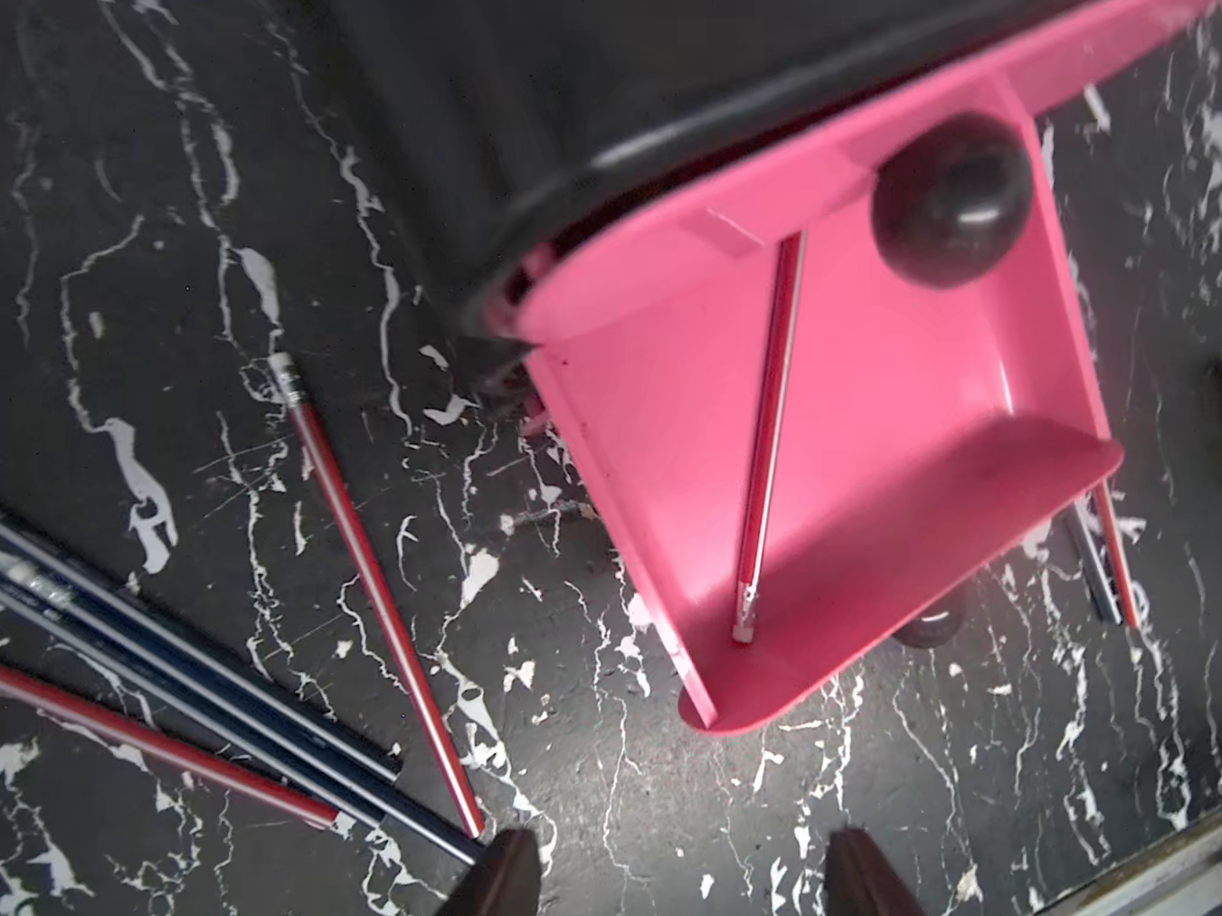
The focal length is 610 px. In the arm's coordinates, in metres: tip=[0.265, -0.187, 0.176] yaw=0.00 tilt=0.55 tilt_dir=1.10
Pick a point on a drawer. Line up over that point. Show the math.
Drawer: at (900, 439)
Where the gripper would land: (583, 653)
Gap right in the picture ≈ 0.109 m
Gap up in the picture ≈ 0.079 m
Picture right, in the arm's axes = (cos(yaw), sin(yaw)) = (cos(0.00), sin(0.00)) = (1.000, 0.000)
Picture up, in the arm's axes = (-sin(yaw), cos(yaw)) = (0.000, 1.000)
Move = gap right × picture right + gap up × picture up = 0.109 × (1.000, 0.000) + 0.079 × (0.000, 1.000) = (0.109, 0.079) m
New position = tip + move = (0.265, -0.187) + (0.109, 0.079) = (0.374, -0.108) m
Length of the move = √(0.109² + 0.079²) = 0.135 m
Lined up to begin with (within 0.02 m)? 0.135 ≥ 0.02, so no
